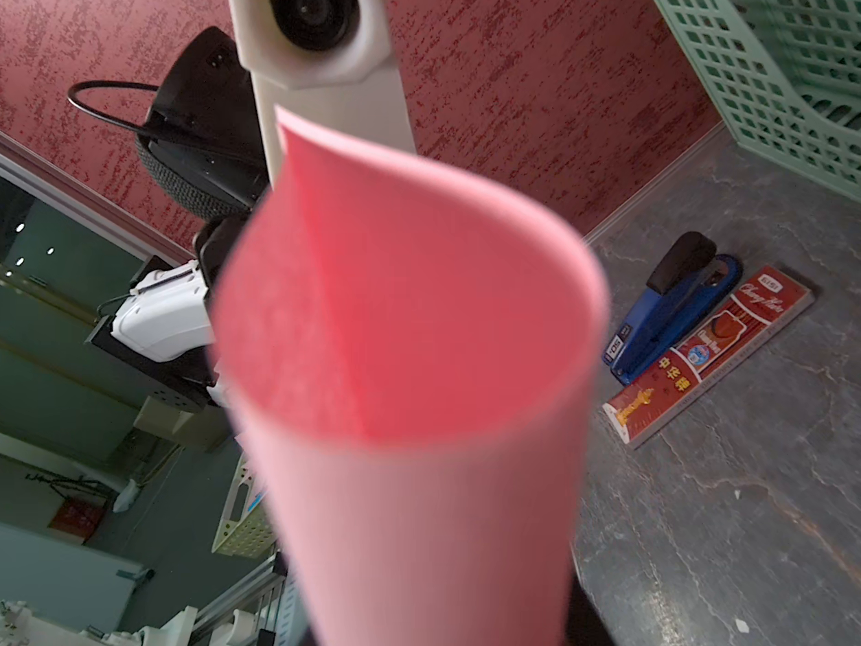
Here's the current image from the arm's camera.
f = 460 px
How much more forward travel do the fingers need to be level with the blue stapler at pixel 695,277? Use cm.
Answer:
33.3 cm
Am I, at my fingertips, closer than 74 cm to the red box at pixel 768,300? Write 1 for yes and 0 for no.
Answer:
1
Operator question: is the blue stapler at pixel 695,277 to the gripper's left in this view? Write 1 for yes and 0 for no.
Answer:
0
